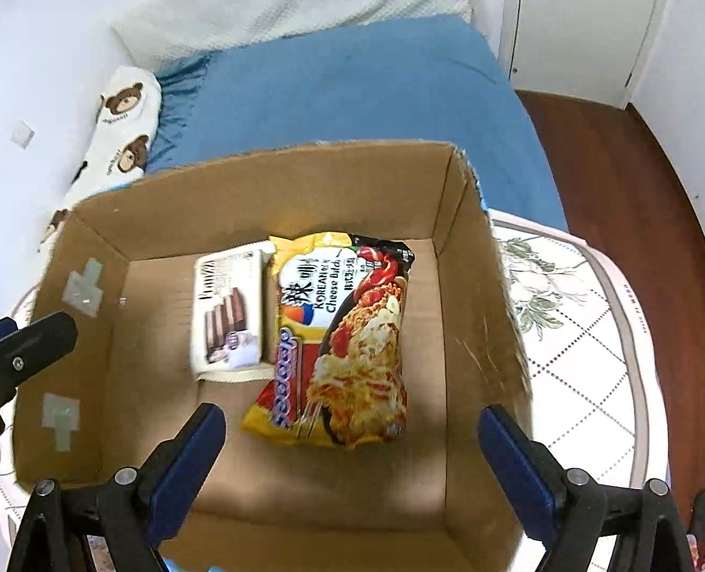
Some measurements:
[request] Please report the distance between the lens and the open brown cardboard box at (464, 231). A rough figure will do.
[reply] 8 inches
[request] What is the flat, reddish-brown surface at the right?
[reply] It is the floor.
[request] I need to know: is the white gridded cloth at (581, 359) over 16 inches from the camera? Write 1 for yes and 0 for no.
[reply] 0
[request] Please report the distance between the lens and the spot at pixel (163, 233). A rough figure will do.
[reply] 10 inches
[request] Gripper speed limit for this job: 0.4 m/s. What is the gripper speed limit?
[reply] 0.4 m/s
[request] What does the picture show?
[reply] Two packaged foods lie in an open cardboard box, with dark gripper fingers in front and a blue-covered bed behind.
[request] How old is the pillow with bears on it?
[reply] I can't tell its age from the photo.
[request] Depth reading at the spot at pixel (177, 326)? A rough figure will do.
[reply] 11 inches
